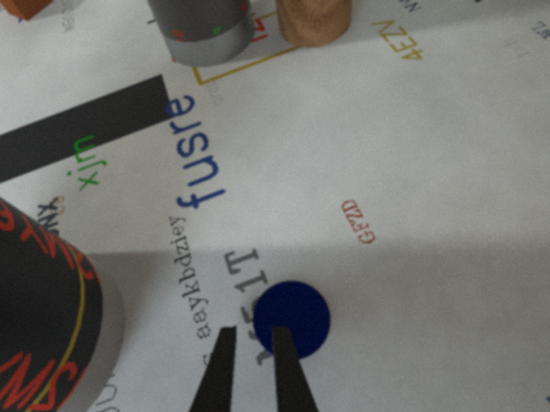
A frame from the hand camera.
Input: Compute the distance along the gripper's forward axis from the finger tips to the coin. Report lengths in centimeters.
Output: 0.7 centimetres
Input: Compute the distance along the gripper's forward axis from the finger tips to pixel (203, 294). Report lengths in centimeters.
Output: 1.8 centimetres
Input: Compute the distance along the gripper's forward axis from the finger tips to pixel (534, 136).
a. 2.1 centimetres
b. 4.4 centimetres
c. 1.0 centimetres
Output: b
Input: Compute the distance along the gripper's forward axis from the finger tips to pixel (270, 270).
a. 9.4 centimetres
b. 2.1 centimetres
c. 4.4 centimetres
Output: b
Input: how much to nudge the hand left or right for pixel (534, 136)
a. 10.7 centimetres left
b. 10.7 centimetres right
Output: b
